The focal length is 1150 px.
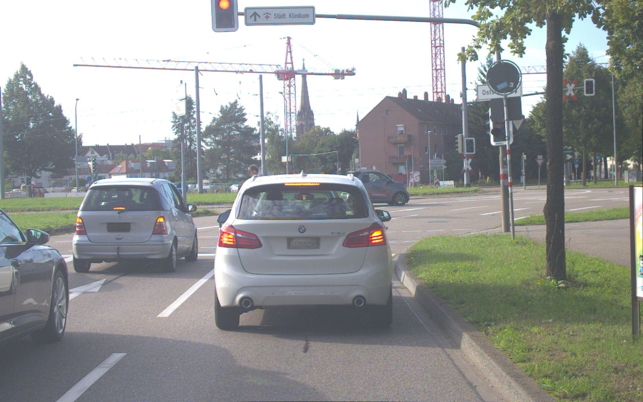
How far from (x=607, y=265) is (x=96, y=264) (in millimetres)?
8230

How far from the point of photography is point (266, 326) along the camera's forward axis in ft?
37.2

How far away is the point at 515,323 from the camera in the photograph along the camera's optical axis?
10.5m

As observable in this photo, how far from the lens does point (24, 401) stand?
8.02 m

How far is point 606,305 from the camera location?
1158cm

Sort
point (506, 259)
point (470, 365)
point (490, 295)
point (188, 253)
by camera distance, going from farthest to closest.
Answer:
point (188, 253), point (506, 259), point (490, 295), point (470, 365)

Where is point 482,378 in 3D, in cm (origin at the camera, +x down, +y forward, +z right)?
(139, 885, 126)

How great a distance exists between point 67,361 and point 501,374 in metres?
3.71

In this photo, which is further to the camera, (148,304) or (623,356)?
(148,304)

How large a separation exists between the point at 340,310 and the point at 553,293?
8.87ft

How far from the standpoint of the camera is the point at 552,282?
518 inches

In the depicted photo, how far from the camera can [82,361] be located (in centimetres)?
963

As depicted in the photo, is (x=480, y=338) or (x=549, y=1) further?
(x=549, y=1)

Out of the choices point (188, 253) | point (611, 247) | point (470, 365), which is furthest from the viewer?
point (611, 247)

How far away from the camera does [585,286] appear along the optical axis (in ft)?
42.6

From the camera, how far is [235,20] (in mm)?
28221

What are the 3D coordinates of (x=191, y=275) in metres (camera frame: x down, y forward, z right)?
(1.24, 18.32, -2.05)

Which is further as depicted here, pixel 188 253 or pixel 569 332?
pixel 188 253

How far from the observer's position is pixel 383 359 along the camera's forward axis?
9816mm

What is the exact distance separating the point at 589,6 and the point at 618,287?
12.3ft

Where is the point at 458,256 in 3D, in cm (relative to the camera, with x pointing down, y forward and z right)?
(97, 1879, 227)

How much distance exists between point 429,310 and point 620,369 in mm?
5571

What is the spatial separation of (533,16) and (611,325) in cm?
522
